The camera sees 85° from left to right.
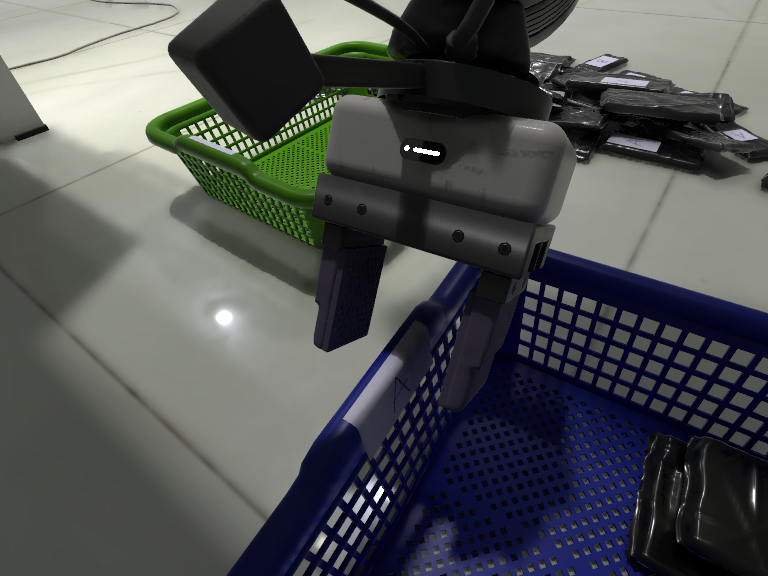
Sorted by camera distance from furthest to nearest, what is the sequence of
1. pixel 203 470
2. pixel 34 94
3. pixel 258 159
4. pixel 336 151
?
pixel 34 94
pixel 258 159
pixel 203 470
pixel 336 151

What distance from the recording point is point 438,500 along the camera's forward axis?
0.773 ft

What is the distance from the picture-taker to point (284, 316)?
346mm

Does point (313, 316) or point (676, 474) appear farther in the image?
point (313, 316)

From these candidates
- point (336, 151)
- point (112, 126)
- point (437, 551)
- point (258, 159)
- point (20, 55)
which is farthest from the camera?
point (20, 55)

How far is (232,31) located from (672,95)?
59.5 cm

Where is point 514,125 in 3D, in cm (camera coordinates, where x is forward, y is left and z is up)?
(14.2, -4.4, 5.5)

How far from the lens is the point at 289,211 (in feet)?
1.22

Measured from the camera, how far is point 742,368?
223mm

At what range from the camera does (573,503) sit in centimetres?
23.1

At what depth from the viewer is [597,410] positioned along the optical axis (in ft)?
0.89

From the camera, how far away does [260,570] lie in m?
0.15

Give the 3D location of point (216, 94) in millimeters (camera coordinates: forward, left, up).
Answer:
(95, 38, 43)

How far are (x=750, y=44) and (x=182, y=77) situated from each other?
1035 mm

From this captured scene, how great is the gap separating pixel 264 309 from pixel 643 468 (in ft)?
0.93

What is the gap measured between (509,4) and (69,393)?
35.8cm

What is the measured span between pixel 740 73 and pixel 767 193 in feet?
1.21

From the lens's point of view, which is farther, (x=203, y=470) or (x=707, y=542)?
(x=203, y=470)

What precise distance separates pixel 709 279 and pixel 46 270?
0.60m

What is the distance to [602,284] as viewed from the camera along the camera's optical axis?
24.3 cm

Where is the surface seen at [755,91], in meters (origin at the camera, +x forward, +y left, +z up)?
(0.608, -0.537, 0.284)

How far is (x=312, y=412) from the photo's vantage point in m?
0.28

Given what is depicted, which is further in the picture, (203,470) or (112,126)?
(112,126)
